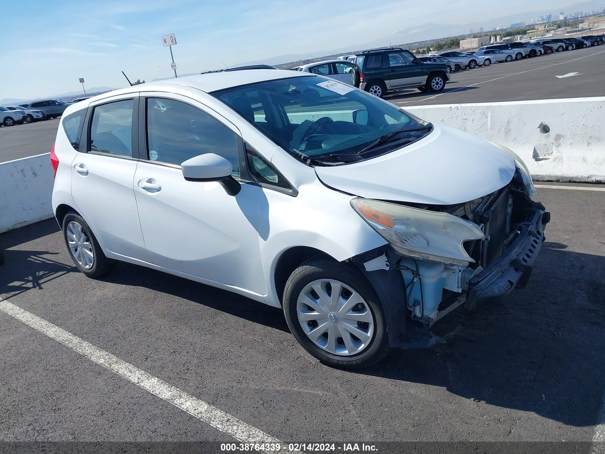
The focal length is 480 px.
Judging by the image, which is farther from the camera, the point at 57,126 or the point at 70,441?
the point at 57,126

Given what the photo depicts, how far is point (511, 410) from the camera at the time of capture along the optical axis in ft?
8.62

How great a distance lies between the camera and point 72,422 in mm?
2914

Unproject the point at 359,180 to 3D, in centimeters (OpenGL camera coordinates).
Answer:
(34, 28, -288)

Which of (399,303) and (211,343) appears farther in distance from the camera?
(211,343)

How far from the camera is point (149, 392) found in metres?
3.10

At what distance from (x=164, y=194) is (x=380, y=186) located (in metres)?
1.72

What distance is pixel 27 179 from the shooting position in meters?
7.31

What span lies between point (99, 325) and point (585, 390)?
3570mm

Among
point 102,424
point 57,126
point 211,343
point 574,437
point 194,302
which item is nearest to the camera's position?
point 574,437

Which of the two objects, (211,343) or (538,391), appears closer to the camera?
(538,391)

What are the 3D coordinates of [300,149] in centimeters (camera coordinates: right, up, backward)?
(-1, 52, -321)

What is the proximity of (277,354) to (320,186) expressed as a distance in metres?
1.25

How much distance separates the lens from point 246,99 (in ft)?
11.6

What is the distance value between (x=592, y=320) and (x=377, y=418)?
177 cm

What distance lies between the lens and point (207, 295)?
433 cm

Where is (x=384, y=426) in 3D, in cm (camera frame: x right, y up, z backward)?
(45, -109, -261)

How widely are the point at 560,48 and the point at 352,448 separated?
54800 millimetres

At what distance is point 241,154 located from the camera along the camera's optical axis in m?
3.27

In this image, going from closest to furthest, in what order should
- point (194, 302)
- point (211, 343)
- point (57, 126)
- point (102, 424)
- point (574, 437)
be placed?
point (574, 437) → point (102, 424) → point (211, 343) → point (194, 302) → point (57, 126)

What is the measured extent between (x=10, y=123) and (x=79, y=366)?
40.0 metres

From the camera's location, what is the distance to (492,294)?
2.82m

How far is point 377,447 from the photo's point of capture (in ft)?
8.14
